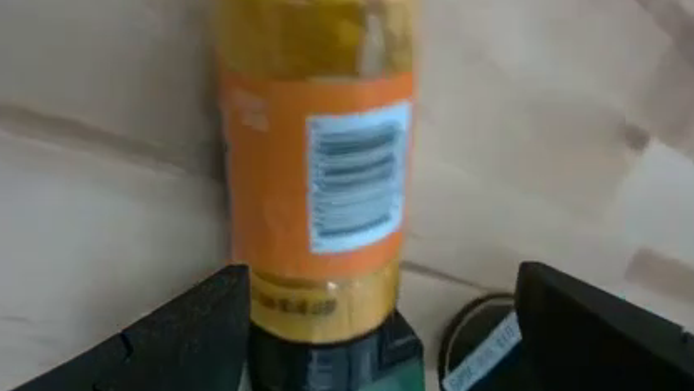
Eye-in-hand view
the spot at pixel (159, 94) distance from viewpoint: 0.14 m
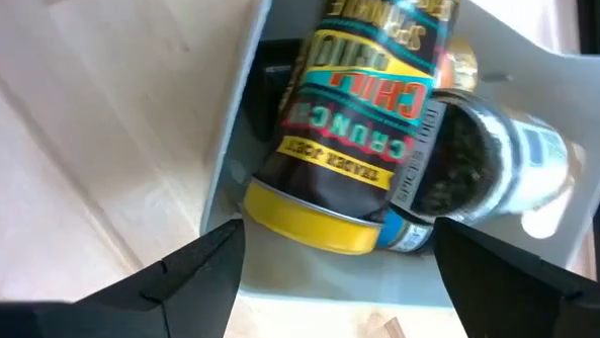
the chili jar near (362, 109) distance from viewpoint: 0.11 m
